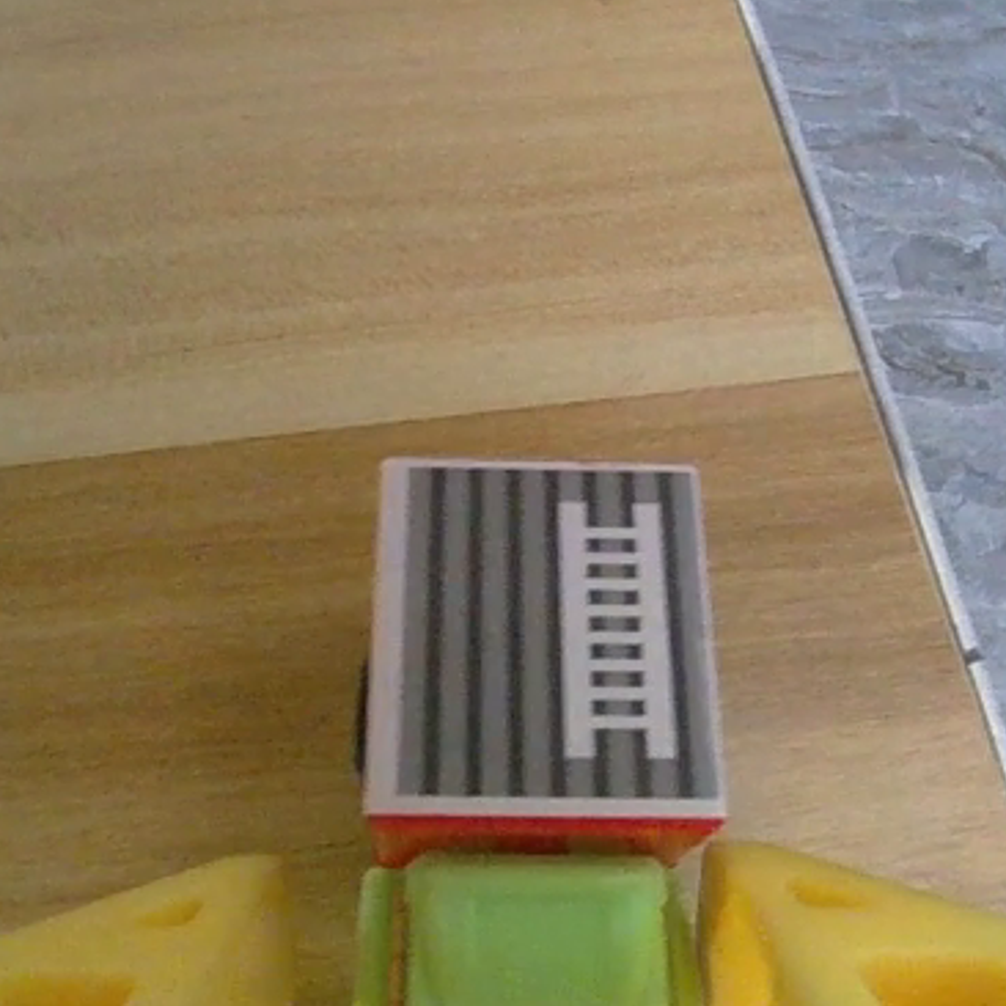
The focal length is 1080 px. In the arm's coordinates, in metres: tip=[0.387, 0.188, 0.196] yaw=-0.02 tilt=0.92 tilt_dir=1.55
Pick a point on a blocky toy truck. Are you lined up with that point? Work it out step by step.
Blocky toy truck: at (545, 688)
Going straight down, the gripper lands at: (496, 902)
Gap right in the image ≈ 0.004 m
Gap up in the image ≈ 0.012 m
Image right, in the arm's axes = (cos(yaw), sin(yaw)) = (cos(-0.02), sin(-0.02)) = (1.000, -0.020)
Image up, in the arm's axes = (-sin(yaw), cos(yaw)) = (0.020, 1.000)
Move = gap right · image right + gap up · image up = 0.004 · (1.000, -0.020) + 0.012 · (0.020, 1.000) = (0.004, 0.012) m
Target = tip + move = (0.387, 0.188) + (0.004, 0.012) = (0.391, 0.200) m
Length of the move = √(0.004² + 0.012²) = 0.013 m
Lined up (within 0.02 m)? 0.013 < 0.02, so yes
